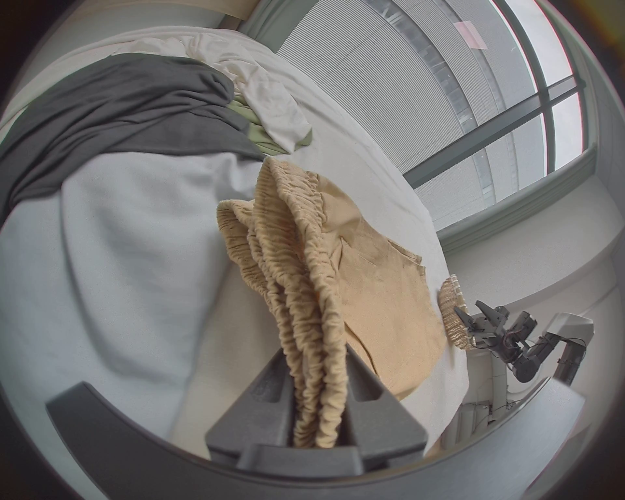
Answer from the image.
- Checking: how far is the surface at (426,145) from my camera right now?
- 101.6 centimeters.
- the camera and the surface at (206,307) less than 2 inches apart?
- No.
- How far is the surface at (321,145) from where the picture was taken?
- 31.6 centimeters.
